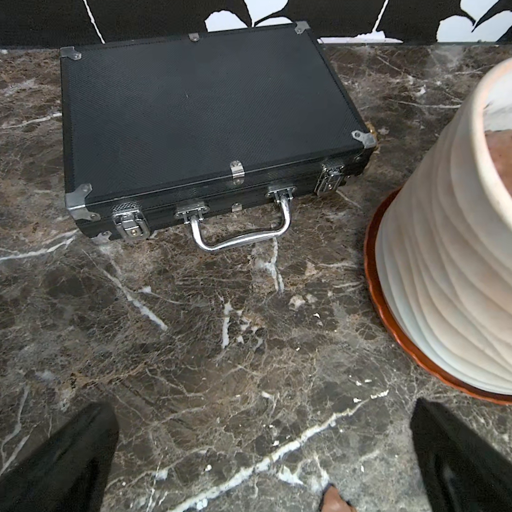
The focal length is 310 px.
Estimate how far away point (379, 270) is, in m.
0.278
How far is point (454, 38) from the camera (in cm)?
53.9
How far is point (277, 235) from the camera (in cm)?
32.1
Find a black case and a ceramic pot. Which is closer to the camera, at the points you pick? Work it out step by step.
Black case: pixel (210, 122), depth ≈ 31.1 cm
Ceramic pot: pixel (490, 302), depth ≈ 16.7 cm
Depths: 16.7 < 31.1
Answer: ceramic pot
